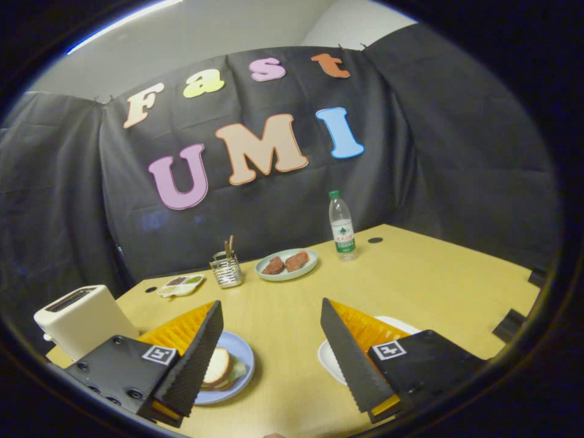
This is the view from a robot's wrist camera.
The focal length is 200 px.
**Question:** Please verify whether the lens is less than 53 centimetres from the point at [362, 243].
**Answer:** No

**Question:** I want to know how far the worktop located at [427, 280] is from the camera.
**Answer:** Approx. 34.7 centimetres

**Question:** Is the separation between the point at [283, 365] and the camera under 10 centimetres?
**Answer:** No

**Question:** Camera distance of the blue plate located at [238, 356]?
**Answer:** Approx. 23.4 centimetres

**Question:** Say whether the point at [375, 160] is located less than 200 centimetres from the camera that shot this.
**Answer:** Yes

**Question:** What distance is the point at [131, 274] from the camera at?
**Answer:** Approx. 82.1 centimetres

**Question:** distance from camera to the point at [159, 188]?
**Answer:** Approx. 82.5 centimetres

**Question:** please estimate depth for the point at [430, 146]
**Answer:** Approx. 80.3 centimetres

